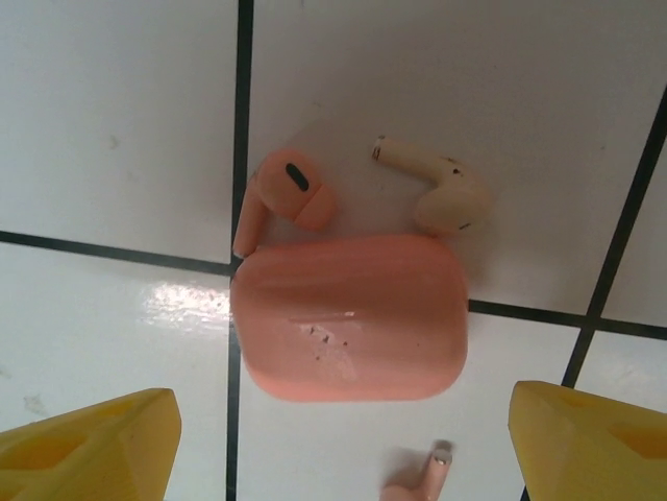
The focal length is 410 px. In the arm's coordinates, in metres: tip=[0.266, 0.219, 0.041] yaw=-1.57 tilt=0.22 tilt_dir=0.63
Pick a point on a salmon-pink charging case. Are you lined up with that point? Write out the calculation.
Salmon-pink charging case: at (350, 318)
Where the gripper would land: (347, 377)
Error right in the image ≈ 0.002 m
Error up in the image ≈ 0.017 m
Image right, in the arm's axes = (cos(yaw), sin(yaw)) = (cos(-1.57), sin(-1.57)) = (0.001, -1.000)
Image up, in the arm's axes = (-sin(yaw), cos(yaw)) = (1.000, 0.001)
Move = error right · image right + error up · image up = 0.002 · (0.001, -1.000) + 0.017 · (1.000, 0.001) = (0.017, -0.002) m
Goal = tip + move = (0.266, 0.219) + (0.017, -0.002) = (0.283, 0.217) m
Distance to move = √(0.017² + (-0.002)²) = 0.017 m
Lined up (within 0.02 m)? 0.017 < 0.02, so yes
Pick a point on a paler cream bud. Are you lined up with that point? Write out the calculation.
Paler cream bud: at (438, 190)
Where the gripper would land: (347, 377)
Error right in the image ≈ 0.022 m
Error up in the image ≈ 0.046 m
Image right, in the arm's axes = (cos(yaw), sin(yaw)) = (cos(-1.57), sin(-1.57)) = (0.001, -1.000)
Image up, in the arm's axes = (-sin(yaw), cos(yaw)) = (1.000, 0.001)
Move = error right · image right + error up · image up = 0.022 · (0.001, -1.000) + 0.046 · (1.000, 0.001) = (0.046, -0.022) m
Goal = tip + move = (0.266, 0.219) + (0.046, -0.022) = (0.312, 0.197) m
Distance to move = √(0.046² + (-0.022)²) = 0.051 m
Lined up (within 0.02 m)? 0.051 ≥ 0.02, so no
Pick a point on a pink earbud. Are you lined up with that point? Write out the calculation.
Pink earbud: at (288, 198)
Where the gripper would land: (347, 377)
Error right in the image ≈ -0.014 m
Error up in the image ≈ 0.045 m
Image right, in the arm's axes = (cos(yaw), sin(yaw)) = (cos(-1.57), sin(-1.57)) = (0.001, -1.000)
Image up, in the arm's axes = (-sin(yaw), cos(yaw)) = (1.000, 0.001)
Move = error right · image right + error up · image up = -0.014 · (0.001, -1.000) + 0.045 · (1.000, 0.001) = (0.045, 0.014) m
Goal = tip + move = (0.266, 0.219) + (0.045, 0.014) = (0.311, 0.233) m
Distance to move = √(0.045² + 0.014²) = 0.047 m
Lined up (within 0.02 m)? 0.047 ≥ 0.02, so no
